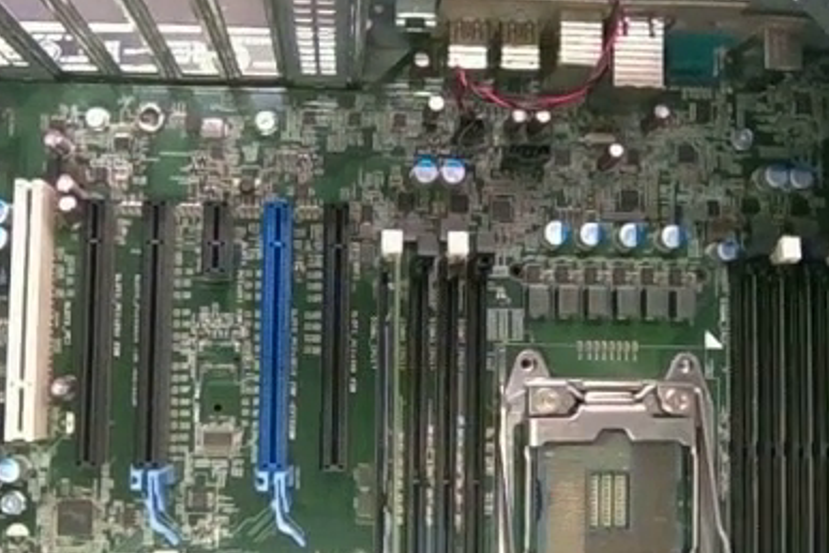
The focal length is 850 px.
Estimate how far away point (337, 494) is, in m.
0.292
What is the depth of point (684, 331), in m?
0.301
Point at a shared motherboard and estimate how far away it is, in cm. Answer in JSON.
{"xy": [296, 352], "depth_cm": 29.4}
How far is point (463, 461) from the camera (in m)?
0.293
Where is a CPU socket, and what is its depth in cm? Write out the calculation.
Location: (609, 506)
Edge pixels: (497, 500), (718, 497)
Size in the image = sqrt((718 - 497)^2 + (500 - 497)^2) = 221 px
Actual size ≈ 7.9 cm
Distance from the camera = focal length * actual size / size in the image = 850 * 7.9 / 221 = 30.4 cm
